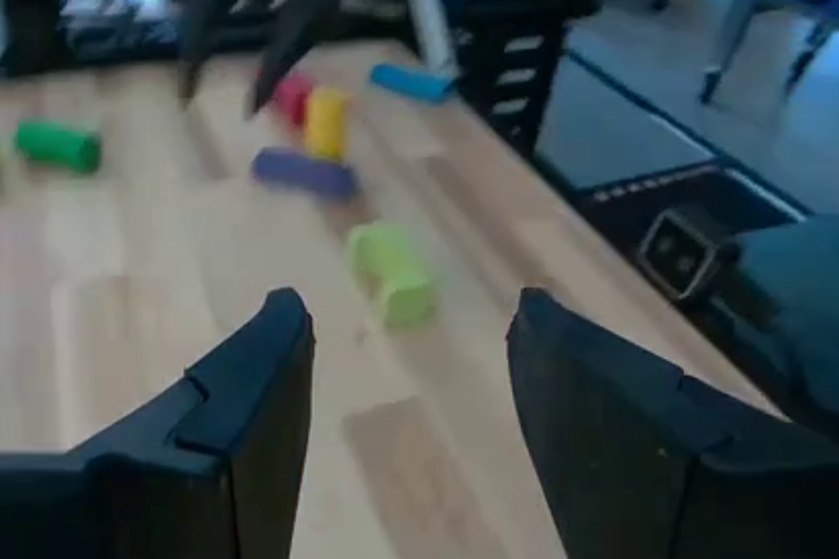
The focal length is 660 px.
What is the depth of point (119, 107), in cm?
57.8
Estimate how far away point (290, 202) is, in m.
0.484
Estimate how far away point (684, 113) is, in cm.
237.9
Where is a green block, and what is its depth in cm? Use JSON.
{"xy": [384, 258], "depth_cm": 41.2}
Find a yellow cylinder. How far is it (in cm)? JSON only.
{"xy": [329, 100], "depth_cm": 50.1}
